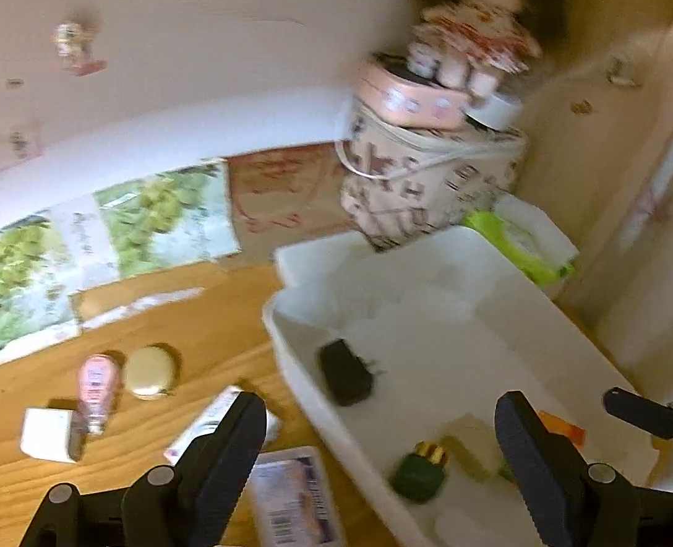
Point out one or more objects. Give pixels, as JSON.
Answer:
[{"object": "bench", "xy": [5, 503]}]

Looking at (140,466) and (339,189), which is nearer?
(140,466)

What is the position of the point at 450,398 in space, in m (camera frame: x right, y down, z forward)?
(0.109, 0.120, 0.340)

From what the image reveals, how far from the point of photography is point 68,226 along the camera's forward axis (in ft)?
1.17

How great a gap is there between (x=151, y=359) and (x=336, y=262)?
21.9 cm

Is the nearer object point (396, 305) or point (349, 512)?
point (349, 512)

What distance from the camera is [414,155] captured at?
36.4 cm

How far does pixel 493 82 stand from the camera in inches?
13.62

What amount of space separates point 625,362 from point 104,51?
68.7 centimetres

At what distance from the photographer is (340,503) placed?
267 millimetres

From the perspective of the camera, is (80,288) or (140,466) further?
(80,288)

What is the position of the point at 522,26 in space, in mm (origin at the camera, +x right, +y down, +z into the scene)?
(191, -273, 312)

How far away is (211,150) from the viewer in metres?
0.40

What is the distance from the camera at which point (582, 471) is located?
0.06 m

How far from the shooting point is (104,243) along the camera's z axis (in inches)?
15.82

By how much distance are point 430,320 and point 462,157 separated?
180 mm

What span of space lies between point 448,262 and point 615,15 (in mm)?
357

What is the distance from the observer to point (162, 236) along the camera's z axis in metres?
0.44
